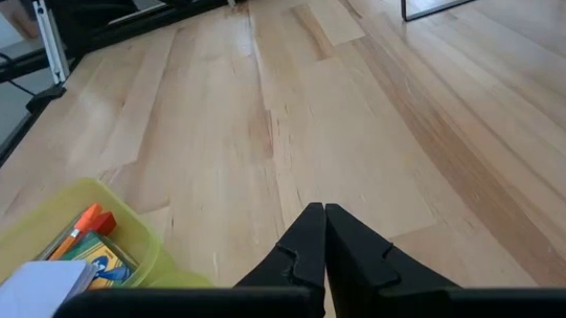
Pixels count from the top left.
As the crow flies, the surface at [559, 243] to the surface at [319, 232] is 16.6cm.
The distance between the camera and the surface at [134, 87] comes out to 48.5cm.
The estimated depth of the surface at [76, 288] from the camera is 20.1cm.
